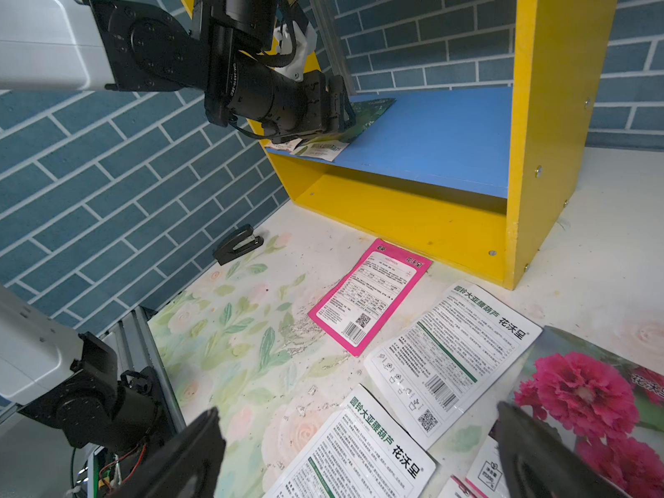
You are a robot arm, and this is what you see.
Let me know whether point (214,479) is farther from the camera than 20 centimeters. No
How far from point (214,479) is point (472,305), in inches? Just about 13 inches.
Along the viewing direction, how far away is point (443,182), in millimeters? Approximately 307 millimeters.
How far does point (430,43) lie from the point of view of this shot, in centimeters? 57 centimeters from the camera.
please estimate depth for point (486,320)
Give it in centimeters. Roughly 32 centimeters from the viewpoint.
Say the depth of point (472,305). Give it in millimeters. Maybe 338 millimeters.
